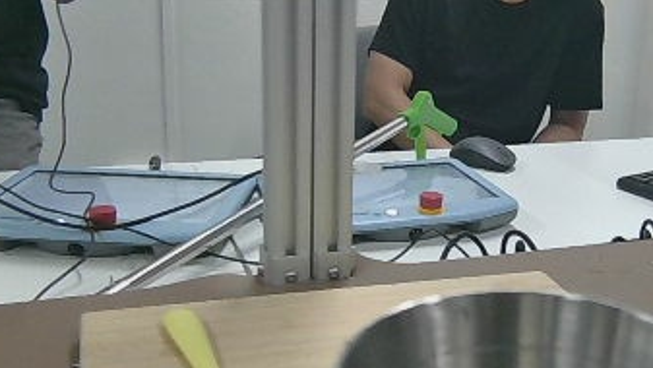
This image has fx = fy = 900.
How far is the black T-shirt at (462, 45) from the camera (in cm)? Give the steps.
True size ≈ 46.9 cm
Edges: (375, 38), (601, 56)
Apparent size = √((601 - 375)² + (56 - 38)²) = 227 px
Depth = focal length · true size / apparent size = 900 · 46.9 / 227 = 185.9 cm
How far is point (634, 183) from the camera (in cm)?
131.3
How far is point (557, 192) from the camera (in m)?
1.288
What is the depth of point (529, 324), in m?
0.138
